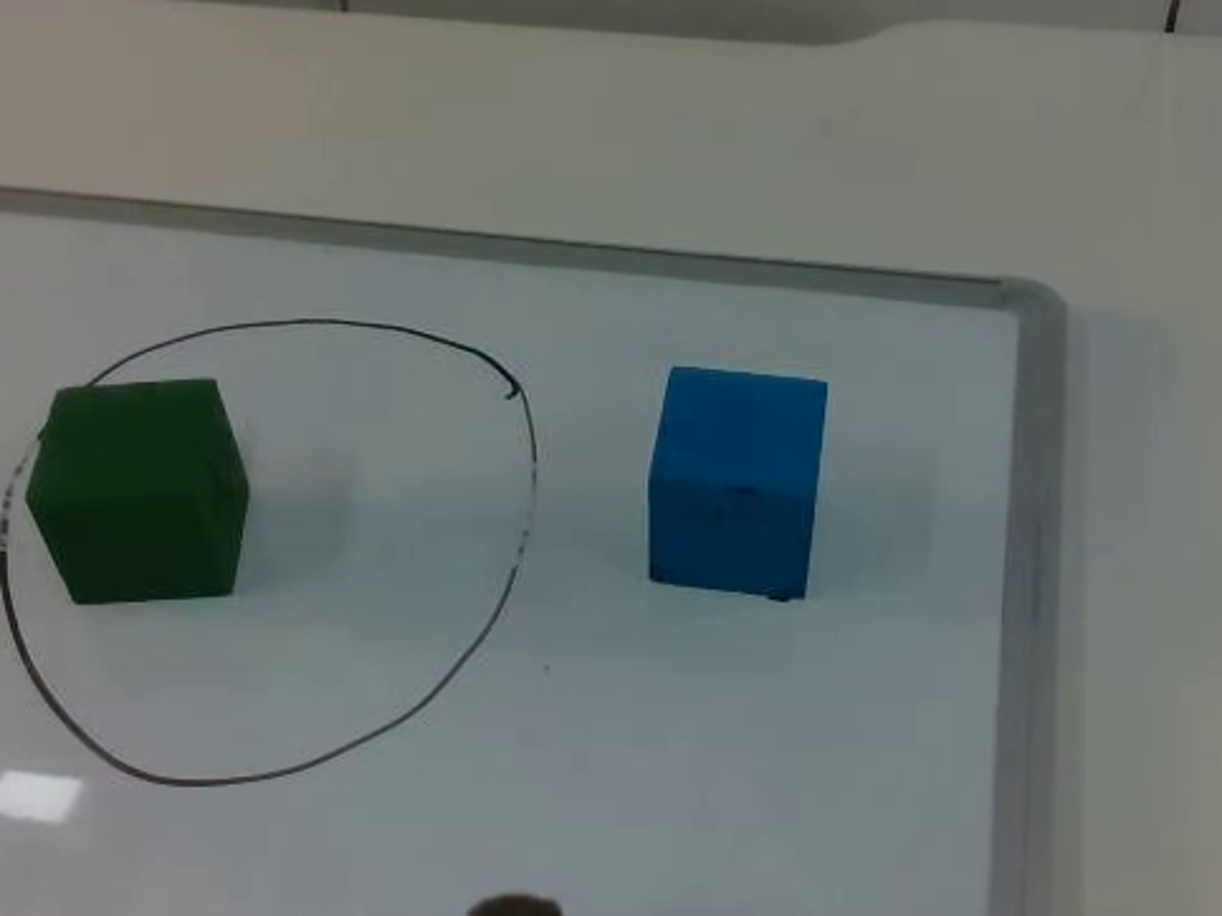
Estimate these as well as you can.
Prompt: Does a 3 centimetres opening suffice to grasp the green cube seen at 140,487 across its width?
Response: no

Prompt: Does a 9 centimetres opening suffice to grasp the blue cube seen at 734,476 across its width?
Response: yes

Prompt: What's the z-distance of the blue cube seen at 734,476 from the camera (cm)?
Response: 43.9 centimetres

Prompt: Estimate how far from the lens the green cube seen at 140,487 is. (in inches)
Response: 17.6 inches

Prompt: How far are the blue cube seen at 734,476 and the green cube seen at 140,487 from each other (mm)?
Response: 172 millimetres

